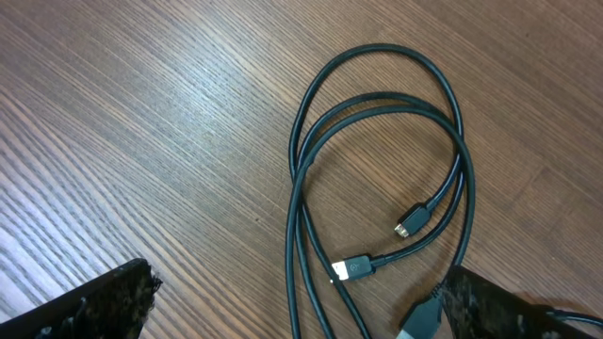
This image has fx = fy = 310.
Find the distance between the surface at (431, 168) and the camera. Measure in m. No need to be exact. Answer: I'd say 0.23m.
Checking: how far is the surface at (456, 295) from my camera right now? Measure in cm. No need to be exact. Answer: The camera is 9cm from the surface at (456, 295).
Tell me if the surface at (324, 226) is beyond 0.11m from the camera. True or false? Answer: true
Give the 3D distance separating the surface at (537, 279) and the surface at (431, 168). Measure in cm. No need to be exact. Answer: Looks like 11cm.
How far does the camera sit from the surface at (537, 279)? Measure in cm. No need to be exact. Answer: I'd estimate 23cm.
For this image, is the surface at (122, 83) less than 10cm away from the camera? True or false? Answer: false
